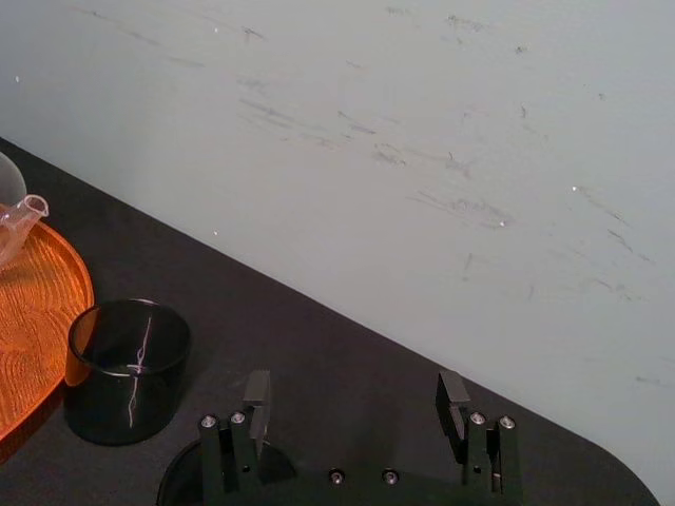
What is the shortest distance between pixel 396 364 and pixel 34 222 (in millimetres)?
309

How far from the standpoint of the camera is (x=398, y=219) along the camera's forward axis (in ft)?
1.29

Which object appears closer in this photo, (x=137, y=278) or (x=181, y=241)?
(x=137, y=278)

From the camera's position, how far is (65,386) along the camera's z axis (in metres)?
0.24

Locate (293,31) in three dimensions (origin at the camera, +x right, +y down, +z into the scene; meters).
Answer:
(-0.041, -0.203, 0.367)

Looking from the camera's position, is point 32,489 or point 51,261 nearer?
point 32,489

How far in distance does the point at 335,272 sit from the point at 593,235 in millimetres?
236

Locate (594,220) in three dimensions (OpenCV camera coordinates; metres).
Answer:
(0.211, -0.032, 0.342)

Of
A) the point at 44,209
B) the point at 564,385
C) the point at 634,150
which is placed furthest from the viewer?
the point at 564,385

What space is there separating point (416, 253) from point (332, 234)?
85 millimetres

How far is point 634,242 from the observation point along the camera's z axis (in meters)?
0.34

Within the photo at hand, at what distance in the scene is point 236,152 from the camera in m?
0.42

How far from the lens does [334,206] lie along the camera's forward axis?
0.41 m

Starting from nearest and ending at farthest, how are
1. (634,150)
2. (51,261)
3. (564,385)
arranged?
(634,150), (51,261), (564,385)

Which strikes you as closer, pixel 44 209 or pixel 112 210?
pixel 44 209

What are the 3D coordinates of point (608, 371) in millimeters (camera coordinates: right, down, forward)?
(247, 103, 379)

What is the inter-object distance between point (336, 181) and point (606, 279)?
0.834 ft

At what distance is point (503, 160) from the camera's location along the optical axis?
348 mm

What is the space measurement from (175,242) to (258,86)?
0.18 meters

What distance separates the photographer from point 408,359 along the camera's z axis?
1.336 feet

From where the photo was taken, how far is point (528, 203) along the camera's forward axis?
1.158 feet

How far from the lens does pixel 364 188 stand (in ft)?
1.29

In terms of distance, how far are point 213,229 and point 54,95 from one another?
9.61 inches
